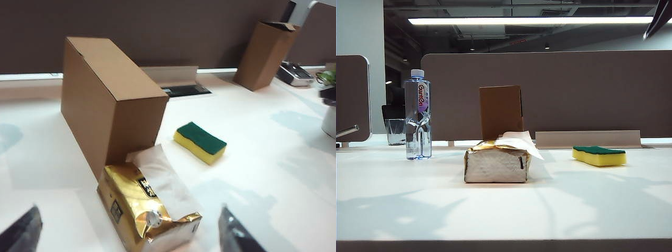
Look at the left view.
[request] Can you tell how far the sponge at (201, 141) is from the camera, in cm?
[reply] 60.9 cm
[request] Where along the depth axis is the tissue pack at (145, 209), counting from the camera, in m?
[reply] 0.371 m
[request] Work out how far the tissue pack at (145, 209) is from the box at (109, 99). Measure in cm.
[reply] 15.9 cm
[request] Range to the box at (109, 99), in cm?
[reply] 39.5 cm
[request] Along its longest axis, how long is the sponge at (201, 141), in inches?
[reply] 4.4 in
